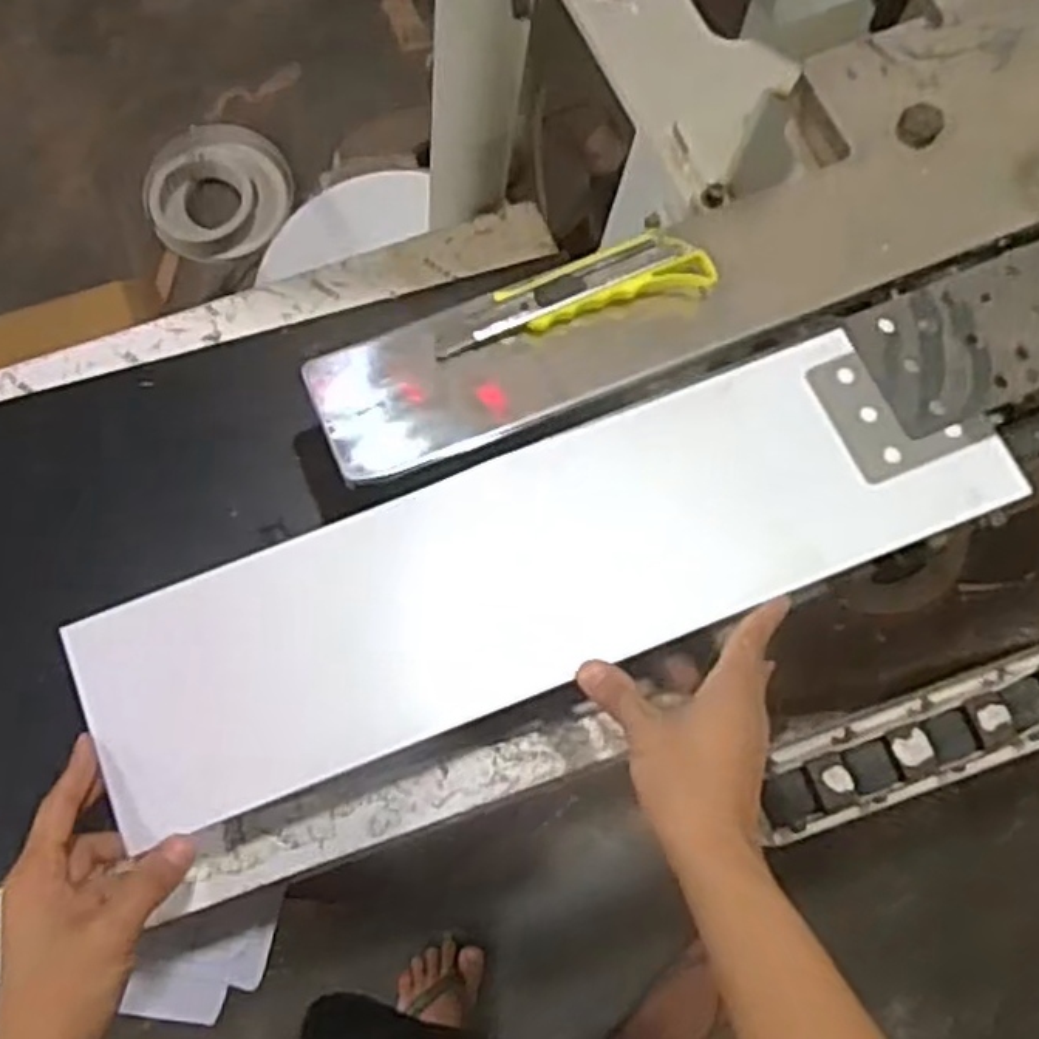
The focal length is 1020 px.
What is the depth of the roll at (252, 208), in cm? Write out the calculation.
Edges: (142, 192), (293, 192)
Actual size across the view ≈ 26.4 cm
Size in pixels = 293 - 142 = 151 px
Distance from the camera = focal length × actual size / size in pixels = 1020 × 26.4 / 151 = 178.3 cm
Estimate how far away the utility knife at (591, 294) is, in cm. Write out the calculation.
Edges: (436, 340), (715, 265)
Actual size across the view ≈ 18.0 cm
Size in pixels = √((715 - 436)² + (340 - 265)²) = 289 px
Distance from the camera = focal length × actual size / size in pixels = 1020 × 18.0 / 289 = 63.5 cm
